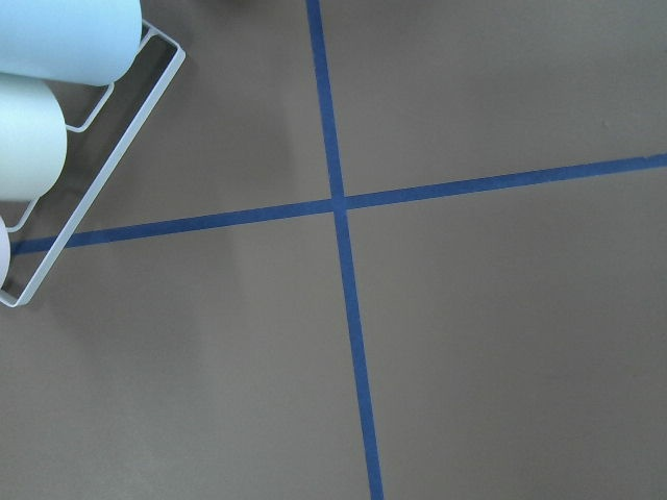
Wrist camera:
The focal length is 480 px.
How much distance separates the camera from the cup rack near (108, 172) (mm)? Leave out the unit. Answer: 356
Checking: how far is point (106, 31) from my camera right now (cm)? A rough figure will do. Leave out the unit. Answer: 25
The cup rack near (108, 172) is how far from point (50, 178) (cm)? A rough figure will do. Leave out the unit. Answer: 8
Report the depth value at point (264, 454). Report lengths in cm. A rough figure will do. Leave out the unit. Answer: 37
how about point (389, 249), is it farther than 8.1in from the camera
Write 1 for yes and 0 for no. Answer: 1
